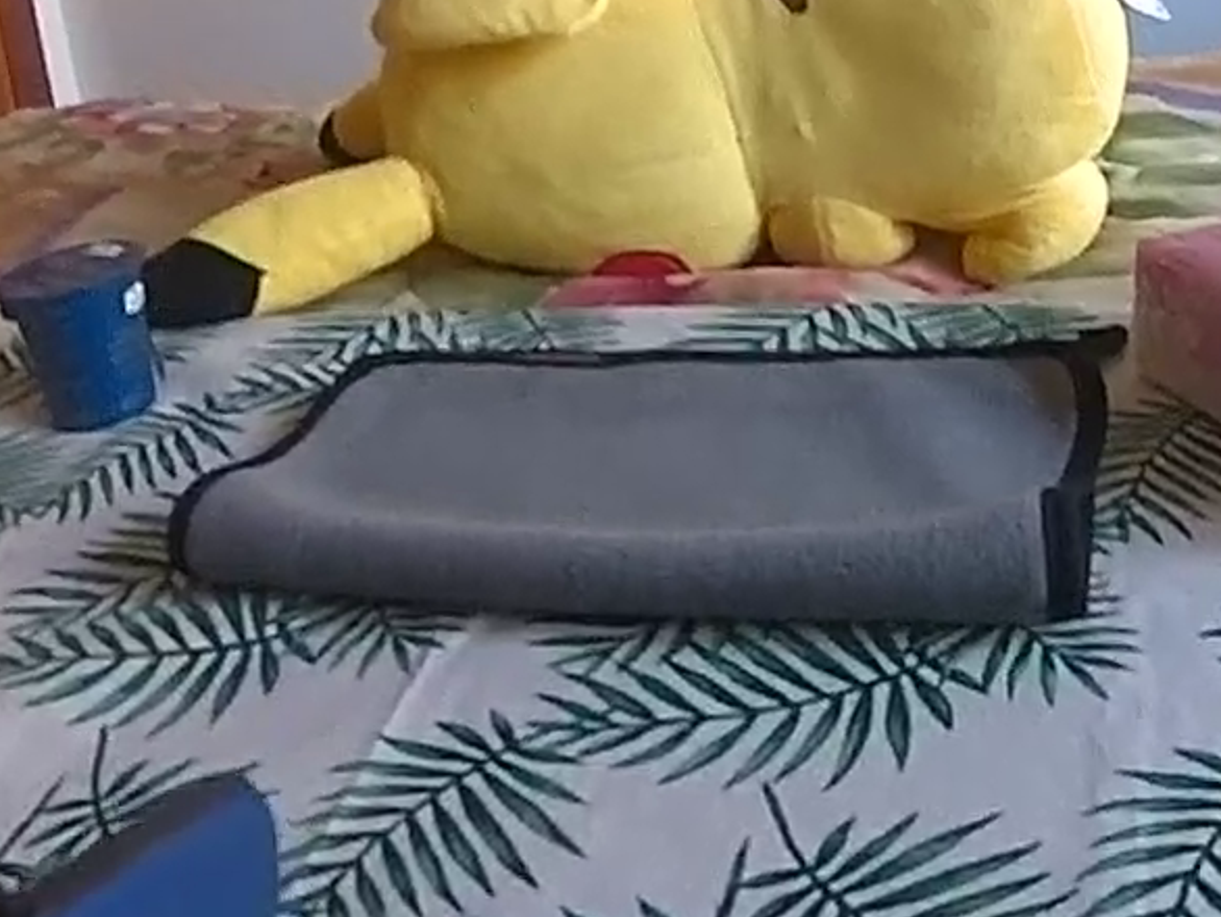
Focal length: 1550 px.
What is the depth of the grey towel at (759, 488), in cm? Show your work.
Actual size ≈ 28.2 cm
Opposite edges: (181, 504), (1093, 480)
Size in the image = √((1093 − 181)² + (504 − 480)²) = 912 px
Depth = focal length × actual size ÷ size in the image = 1550 × 28.2 ÷ 912 = 47.9 cm
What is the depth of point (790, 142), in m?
0.702
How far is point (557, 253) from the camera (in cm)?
71.0
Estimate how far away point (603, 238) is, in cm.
70.7
